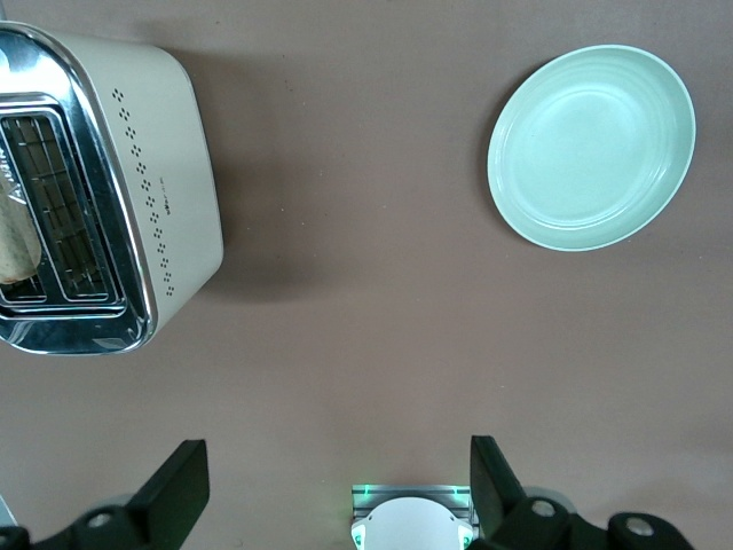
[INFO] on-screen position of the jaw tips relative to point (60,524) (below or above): Above
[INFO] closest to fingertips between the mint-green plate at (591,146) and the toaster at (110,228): The toaster
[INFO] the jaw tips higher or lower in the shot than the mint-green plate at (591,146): Lower
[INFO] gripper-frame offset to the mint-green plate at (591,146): Right: 23.7 cm, then up: 17.3 cm, then forward: 30.5 cm
